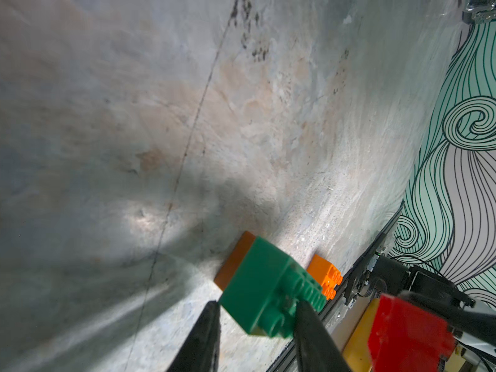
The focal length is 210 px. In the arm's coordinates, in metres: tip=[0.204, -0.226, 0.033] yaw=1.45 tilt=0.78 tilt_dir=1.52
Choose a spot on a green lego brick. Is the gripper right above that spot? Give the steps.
Green lego brick: pixel (267, 290)
Going straight down, the gripper lands at: (255, 307)
Error right in the picture ≈ 0.003 m
Error up in the picture ≈ 0.012 m
Picture right, in the arm's axes = (cos(yaw), sin(yaw)) = (cos(1.45), sin(1.45)) = (0.121, 0.993)
Picture up, in the arm's axes = (-sin(yaw), cos(yaw)) = (-0.993, 0.121)
Move = error right · picture right + error up · picture up = 0.003 · (0.121, 0.993) + 0.012 · (-0.993, 0.121) = (-0.012, 0.004) m
Goal = tip + move = (0.204, -0.226) + (-0.012, 0.004) = (0.192, -0.222) m
Length of the move = √((-0.012)² + 0.004²) = 0.013 m
Lined up (within 0.02 m)? 0.013 < 0.02, so yes
